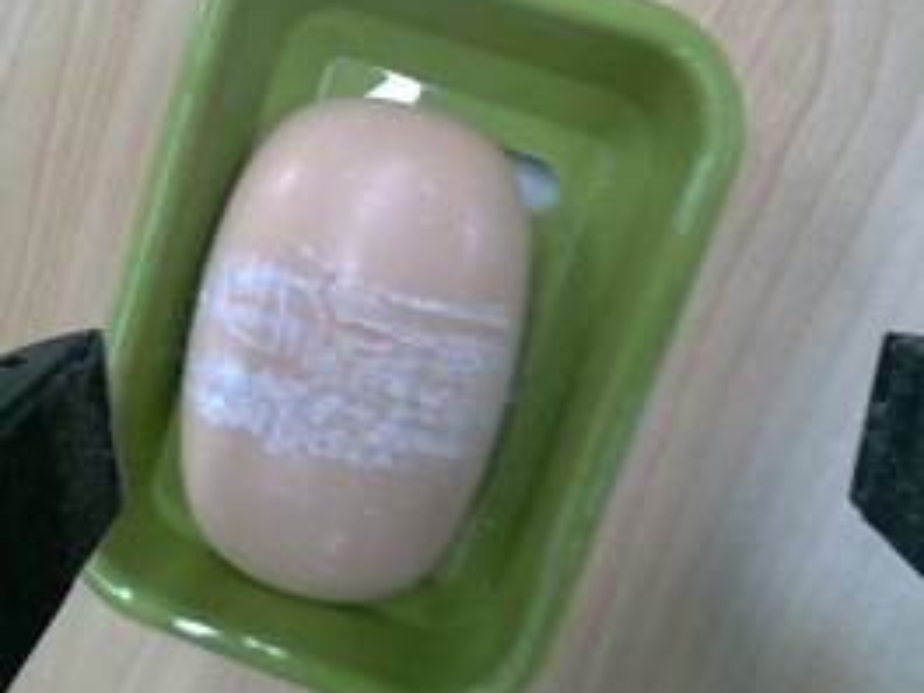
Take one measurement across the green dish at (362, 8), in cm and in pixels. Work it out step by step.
True size ≈ 8.8 cm
Opposite edges: (134, 231), (642, 401)
Apparent size = √((642 - 134)² + (401 - 231)²) = 536 px
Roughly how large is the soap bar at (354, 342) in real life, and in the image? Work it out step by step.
True size ≈ 8.5 cm
Opposite edges: (295, 593), (410, 106)
Apparent size = √((410 - 295)² + (593 - 106)²) = 500 px
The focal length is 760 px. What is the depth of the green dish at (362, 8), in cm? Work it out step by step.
Depth = focal length · true size / apparent size = 760 · 8.8 / 536 = 12.5 cm
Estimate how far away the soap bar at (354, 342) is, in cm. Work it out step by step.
Depth = focal length · true size / apparent size = 760 · 8.5 / 500 = 12.9 cm
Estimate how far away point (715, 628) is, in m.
0.160
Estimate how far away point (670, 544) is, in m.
0.159
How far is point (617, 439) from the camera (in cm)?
12.5
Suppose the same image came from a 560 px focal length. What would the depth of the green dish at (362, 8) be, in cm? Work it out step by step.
Depth = focal length · true size / apparent size = 560 · 8.8 / 536 = 9.2 cm
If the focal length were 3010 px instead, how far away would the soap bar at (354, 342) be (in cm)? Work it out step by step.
Depth = focal length · true size / apparent size = 3010 · 8.5 / 500 = 51.2 cm
